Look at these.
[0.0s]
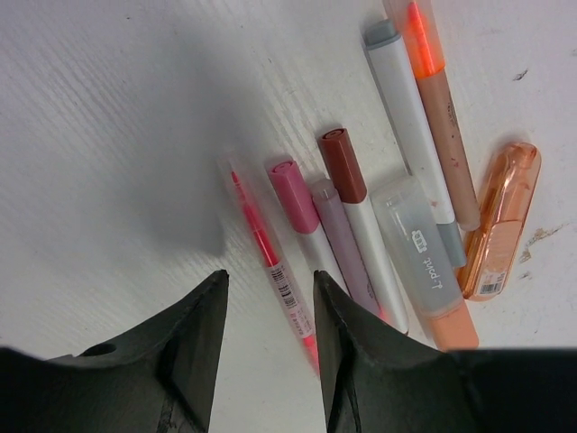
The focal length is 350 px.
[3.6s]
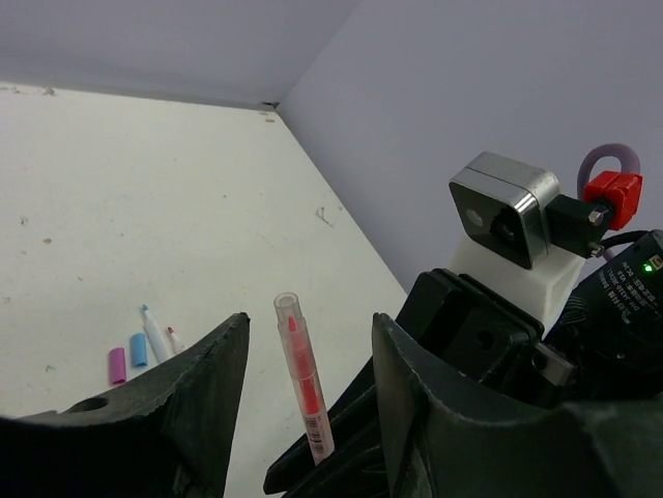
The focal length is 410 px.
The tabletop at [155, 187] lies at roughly 51.0 centimeters from the camera.
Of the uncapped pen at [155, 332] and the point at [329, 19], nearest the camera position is the uncapped pen at [155, 332].
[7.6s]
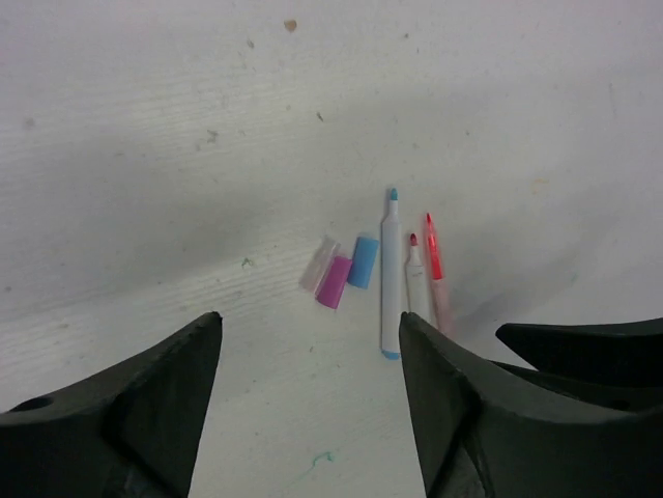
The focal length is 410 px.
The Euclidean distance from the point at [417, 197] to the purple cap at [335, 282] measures 7.8 centimeters.
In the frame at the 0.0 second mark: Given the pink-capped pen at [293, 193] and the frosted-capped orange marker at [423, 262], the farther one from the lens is the frosted-capped orange marker.
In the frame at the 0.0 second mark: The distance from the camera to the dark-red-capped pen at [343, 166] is 14.3 centimeters.
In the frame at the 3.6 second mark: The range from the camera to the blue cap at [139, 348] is 37.4 centimeters.
